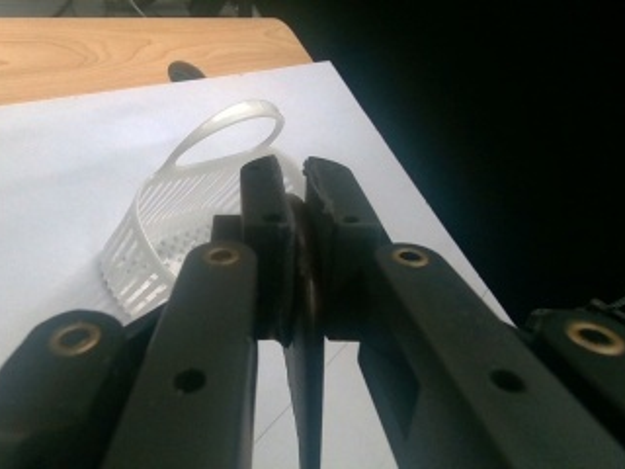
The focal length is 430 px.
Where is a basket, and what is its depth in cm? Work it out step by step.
Pixel: (190, 192)
Endpoints: (104, 275), (274, 140)
Size in pixels = √((274 - 104)² + (275 - 140)²) = 217 px
Actual size ≈ 14.3 cm
Depth = focal length × actual size / size in pixels = 430 × 14.3 / 217 = 28.3 cm
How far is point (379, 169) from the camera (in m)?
0.564
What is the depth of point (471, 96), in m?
0.705
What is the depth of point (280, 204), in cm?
9.6
